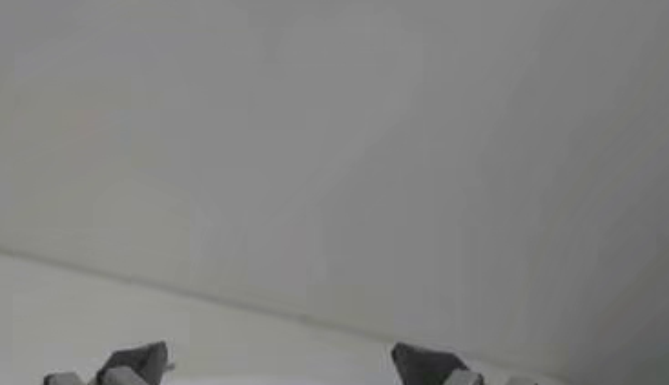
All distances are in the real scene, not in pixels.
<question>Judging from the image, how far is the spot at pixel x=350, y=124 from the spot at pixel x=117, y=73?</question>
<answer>~0.225 m</answer>
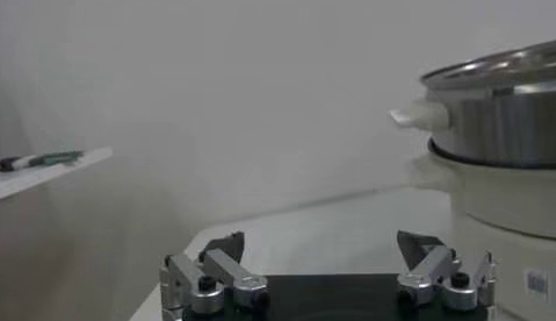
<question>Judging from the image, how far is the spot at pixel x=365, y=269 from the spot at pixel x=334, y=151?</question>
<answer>~0.297 m</answer>
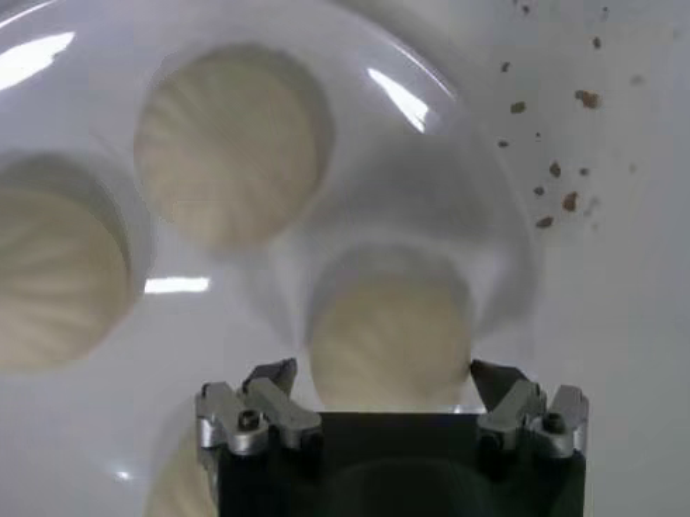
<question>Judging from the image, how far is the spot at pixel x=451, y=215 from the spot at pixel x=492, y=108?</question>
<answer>~0.061 m</answer>
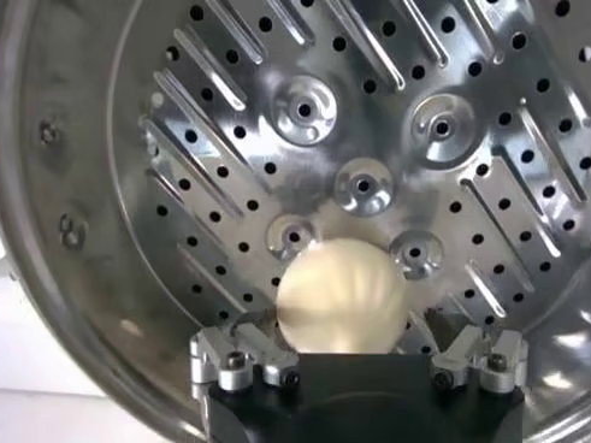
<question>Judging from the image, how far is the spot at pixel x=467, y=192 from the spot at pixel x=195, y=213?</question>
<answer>~0.158 m</answer>
